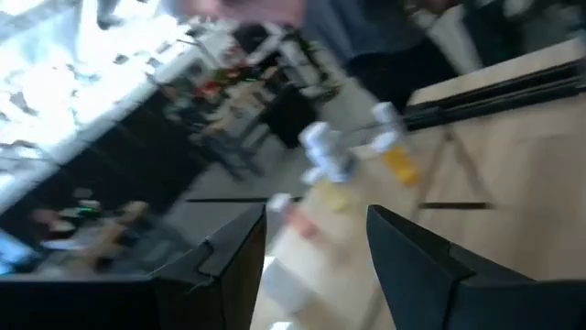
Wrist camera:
Measured against the claw, the orange-pink medicine bottle located at x=281, y=205 lies left.
The gripper's remaining advance to be level with the orange-pink medicine bottle located at x=281, y=205 is 24.0 cm.
